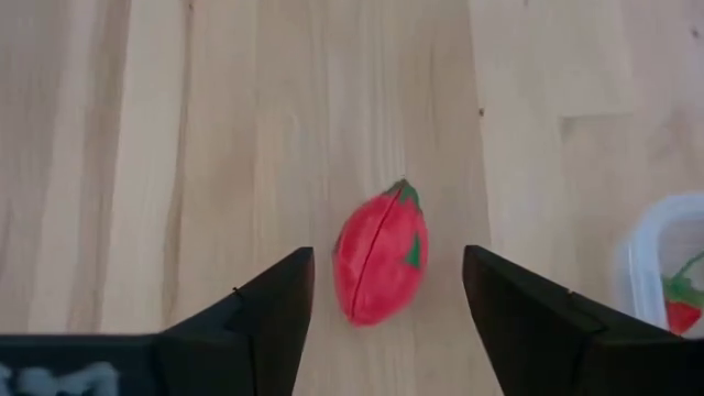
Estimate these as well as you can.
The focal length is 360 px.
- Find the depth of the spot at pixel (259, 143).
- Approximately 22.5 cm.
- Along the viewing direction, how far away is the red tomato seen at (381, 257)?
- Approximately 16.6 cm.
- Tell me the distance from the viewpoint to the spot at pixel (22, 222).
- Approximately 22.9 cm.
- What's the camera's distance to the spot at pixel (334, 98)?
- Approximately 22.7 cm.
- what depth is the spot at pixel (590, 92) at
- Approximately 21.4 cm.
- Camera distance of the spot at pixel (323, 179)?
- Approximately 21.8 cm.
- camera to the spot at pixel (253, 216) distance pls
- Approximately 21.8 cm.
